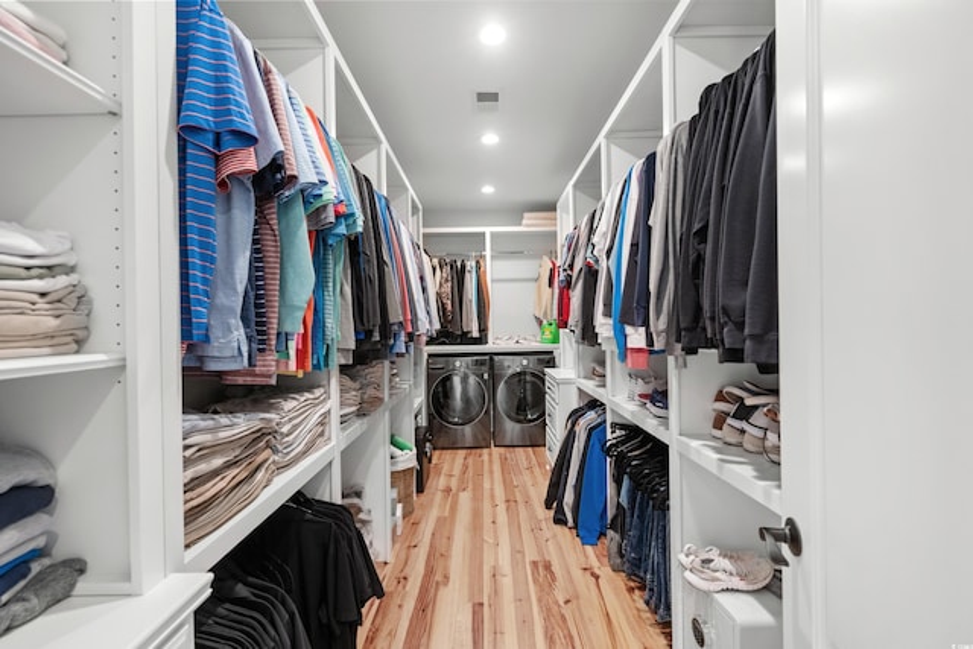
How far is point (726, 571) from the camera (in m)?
1.289
